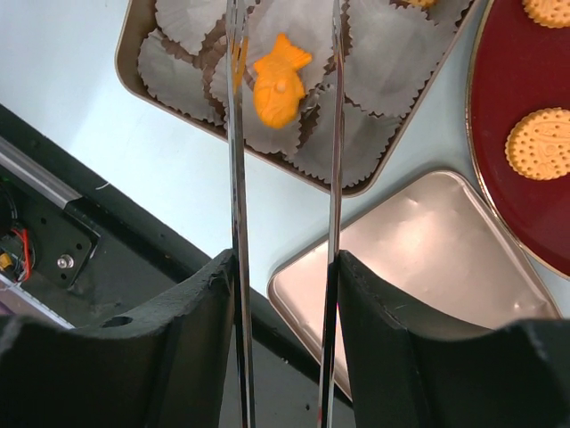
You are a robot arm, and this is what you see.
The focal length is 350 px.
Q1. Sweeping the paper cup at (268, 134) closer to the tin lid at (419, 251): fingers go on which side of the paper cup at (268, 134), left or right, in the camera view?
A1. left

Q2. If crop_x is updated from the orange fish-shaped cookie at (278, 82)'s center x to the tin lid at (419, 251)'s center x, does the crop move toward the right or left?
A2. right

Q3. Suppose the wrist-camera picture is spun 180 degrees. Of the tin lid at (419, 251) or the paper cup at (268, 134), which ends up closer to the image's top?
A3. the tin lid

